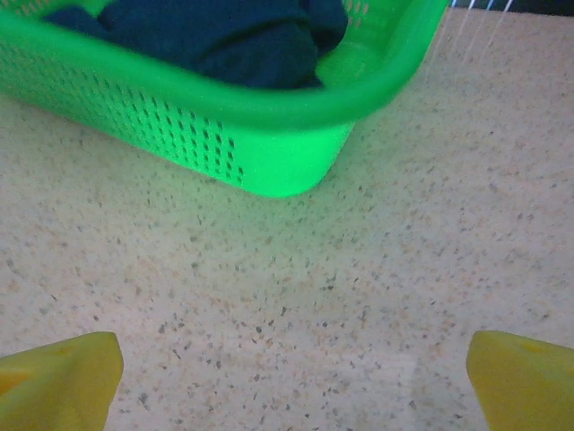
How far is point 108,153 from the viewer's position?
0.24 m

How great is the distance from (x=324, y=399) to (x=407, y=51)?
151mm

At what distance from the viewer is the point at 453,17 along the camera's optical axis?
36.1 centimetres

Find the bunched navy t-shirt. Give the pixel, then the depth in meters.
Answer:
[225,30], 0.207 meters

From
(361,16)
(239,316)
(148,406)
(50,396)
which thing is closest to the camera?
(50,396)

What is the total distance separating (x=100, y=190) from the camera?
221 mm

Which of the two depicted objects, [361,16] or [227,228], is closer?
[227,228]

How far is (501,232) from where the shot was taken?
208 mm

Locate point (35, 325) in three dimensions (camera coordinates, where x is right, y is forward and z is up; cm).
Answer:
(-12.5, 17.1, -5.2)

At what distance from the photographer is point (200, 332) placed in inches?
6.73

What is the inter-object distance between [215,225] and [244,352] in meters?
0.07

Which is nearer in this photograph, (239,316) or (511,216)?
(239,316)

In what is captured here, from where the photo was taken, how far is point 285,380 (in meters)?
0.16

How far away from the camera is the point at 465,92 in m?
0.29

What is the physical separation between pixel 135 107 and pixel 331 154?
0.10 metres

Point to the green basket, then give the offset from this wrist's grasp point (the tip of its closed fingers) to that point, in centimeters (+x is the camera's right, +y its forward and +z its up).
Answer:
(270, 153), offset (-1.0, 7.1, 6.5)

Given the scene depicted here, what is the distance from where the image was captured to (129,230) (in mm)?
204

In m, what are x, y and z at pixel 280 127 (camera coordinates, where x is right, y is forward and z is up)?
(-0.003, 0.124, 0.033)

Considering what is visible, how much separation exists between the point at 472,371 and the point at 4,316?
0.679 ft
